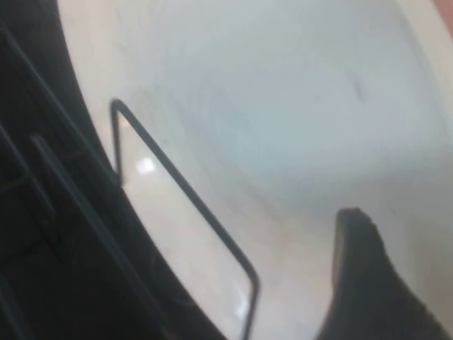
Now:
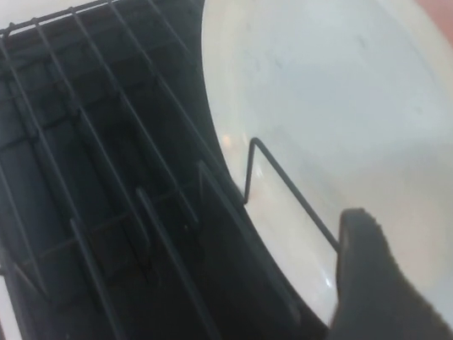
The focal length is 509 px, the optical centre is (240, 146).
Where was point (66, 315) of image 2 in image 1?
out of view
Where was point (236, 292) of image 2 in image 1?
[113, 298]
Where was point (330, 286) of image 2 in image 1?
[229, 279]
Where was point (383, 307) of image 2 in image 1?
on the gripper
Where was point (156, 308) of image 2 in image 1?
[6, 331]
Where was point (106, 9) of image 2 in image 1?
out of view
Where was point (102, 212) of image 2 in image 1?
out of view
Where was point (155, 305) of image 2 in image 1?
[4, 328]
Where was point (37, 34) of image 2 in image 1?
out of view
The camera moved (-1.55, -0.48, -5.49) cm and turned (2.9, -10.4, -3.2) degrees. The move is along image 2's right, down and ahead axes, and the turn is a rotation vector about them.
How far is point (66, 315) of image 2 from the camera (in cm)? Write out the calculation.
Same point in image 1: out of view, so can't triangulate
Depth: about 27.2 cm
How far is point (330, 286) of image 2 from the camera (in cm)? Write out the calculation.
Same point in image 1: (229, 279)
Lens distortion: small
Without the rotation = (229, 279) rotated by (-2.9, 10.4, 3.2) degrees = (314, 310)
Disparity in y = 310 - 286 = 24 px
Pixels from centre = 310 - 146 = 164 px
Depth = (focal length * move down - pixels from centre * move ahead) / disparity = (509 * (-0.48) - 164 * (-5.49)) / 24 = (-244.32 - (-900.36)) / 24 = 656.04 / 24 = 27.3 cm
